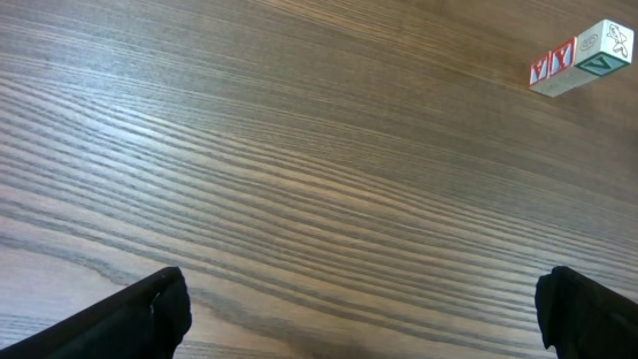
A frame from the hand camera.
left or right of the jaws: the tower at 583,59 Looks like right.
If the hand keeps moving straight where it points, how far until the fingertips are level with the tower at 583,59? Something like 23.9 centimetres.
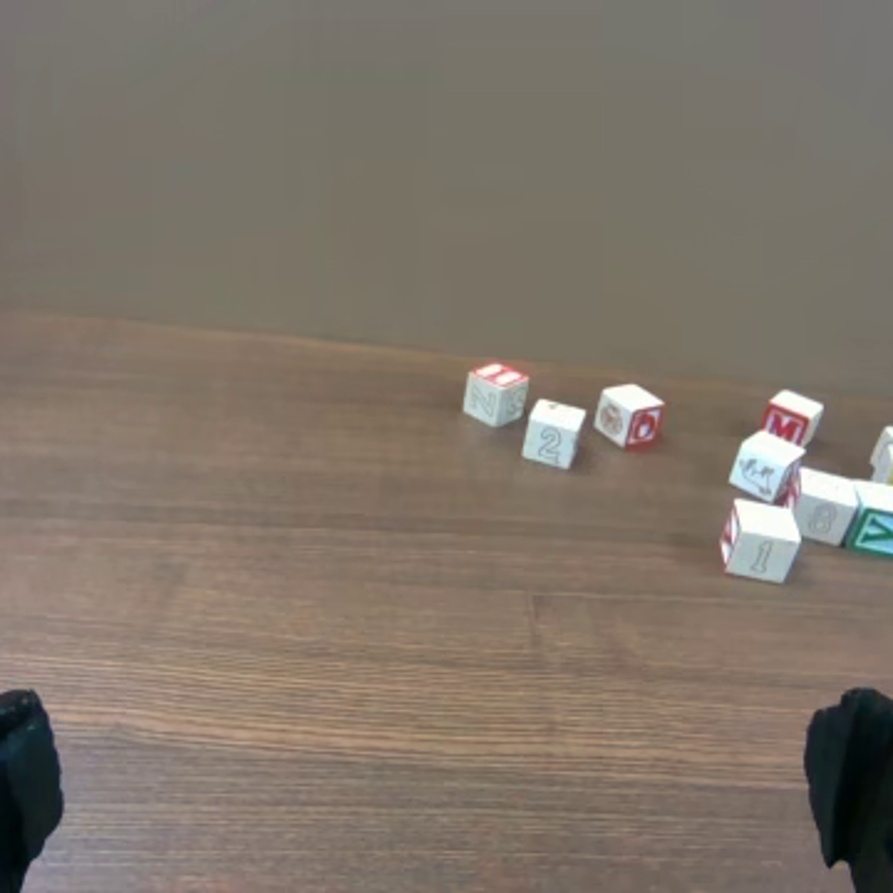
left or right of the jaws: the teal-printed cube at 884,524 Looks like right.
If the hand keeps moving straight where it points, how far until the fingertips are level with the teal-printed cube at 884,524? Something like 31.0 centimetres.
